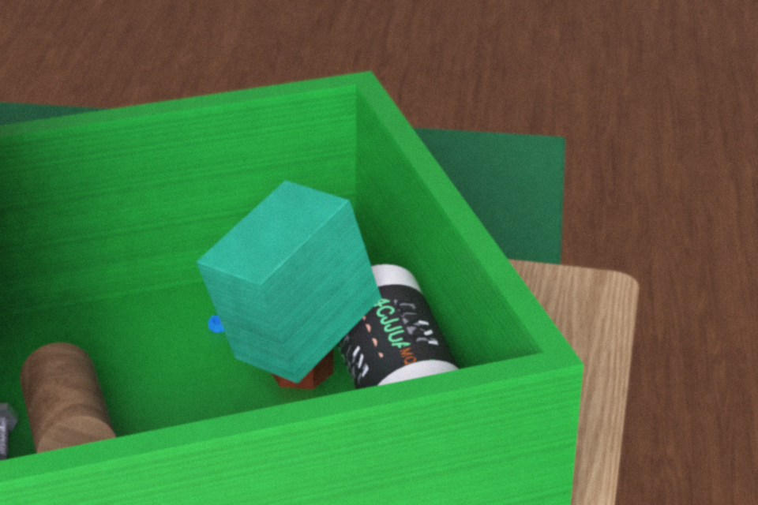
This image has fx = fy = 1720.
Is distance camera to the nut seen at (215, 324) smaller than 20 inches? No
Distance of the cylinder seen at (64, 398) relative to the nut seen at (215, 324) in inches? 6.1 inches
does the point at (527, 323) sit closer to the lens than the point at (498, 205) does Yes
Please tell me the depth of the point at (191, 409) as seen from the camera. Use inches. 36.5 inches
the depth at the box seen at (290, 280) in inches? 31.8 inches
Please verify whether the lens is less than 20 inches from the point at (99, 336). No
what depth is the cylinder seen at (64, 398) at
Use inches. 33.2 inches
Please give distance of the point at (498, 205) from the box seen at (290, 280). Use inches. 13.1 inches
